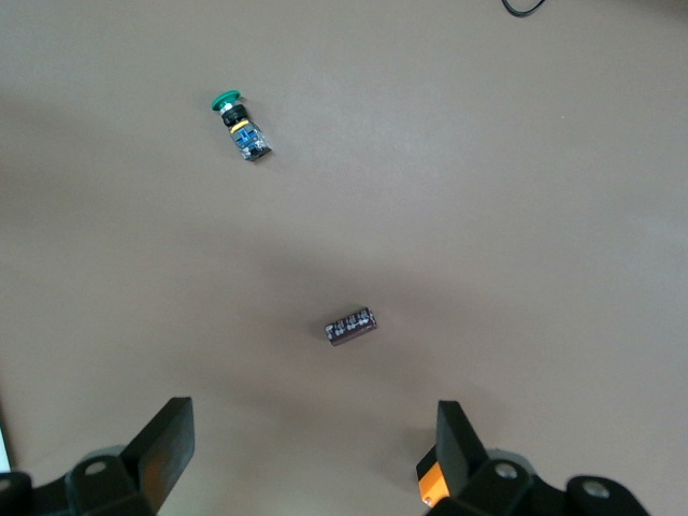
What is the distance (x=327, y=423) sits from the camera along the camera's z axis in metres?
0.578

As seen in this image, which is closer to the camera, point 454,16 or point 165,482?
point 165,482

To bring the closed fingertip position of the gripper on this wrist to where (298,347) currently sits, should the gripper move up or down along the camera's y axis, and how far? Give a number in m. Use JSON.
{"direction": "down", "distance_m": 0.059}

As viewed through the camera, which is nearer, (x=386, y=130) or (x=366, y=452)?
(x=386, y=130)

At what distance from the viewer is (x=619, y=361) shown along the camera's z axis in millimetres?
550

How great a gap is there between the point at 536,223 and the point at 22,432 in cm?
77.2

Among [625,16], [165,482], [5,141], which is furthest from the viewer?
[5,141]

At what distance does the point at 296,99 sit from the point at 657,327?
0.551 metres

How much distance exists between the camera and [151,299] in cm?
55.7

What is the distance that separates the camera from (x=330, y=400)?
0.572 meters

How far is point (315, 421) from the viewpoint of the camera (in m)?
0.578

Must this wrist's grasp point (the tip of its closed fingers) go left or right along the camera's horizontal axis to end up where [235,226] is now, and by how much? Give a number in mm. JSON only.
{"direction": "left", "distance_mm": 132}

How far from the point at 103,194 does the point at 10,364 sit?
28.4 cm

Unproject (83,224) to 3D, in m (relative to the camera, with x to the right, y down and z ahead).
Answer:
(-0.347, -0.047, 0.543)

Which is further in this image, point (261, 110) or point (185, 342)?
point (185, 342)

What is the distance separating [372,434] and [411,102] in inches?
17.48

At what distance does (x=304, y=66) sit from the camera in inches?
19.80

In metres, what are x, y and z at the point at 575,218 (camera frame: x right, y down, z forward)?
(0.289, -0.052, 0.522)

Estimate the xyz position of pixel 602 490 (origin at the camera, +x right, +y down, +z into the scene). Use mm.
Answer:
(59, 53, 95)

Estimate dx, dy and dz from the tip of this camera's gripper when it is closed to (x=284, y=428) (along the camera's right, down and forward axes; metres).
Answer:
(-0.077, 0.177, 0.417)

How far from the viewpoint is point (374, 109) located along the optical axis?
50.8cm

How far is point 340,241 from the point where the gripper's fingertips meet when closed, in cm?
38.1

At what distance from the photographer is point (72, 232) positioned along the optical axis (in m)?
0.546

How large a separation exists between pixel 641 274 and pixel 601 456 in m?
0.259

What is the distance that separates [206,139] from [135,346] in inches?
11.73

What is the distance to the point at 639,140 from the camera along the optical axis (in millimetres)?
504

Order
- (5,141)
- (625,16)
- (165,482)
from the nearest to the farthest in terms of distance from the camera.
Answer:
(165,482), (625,16), (5,141)
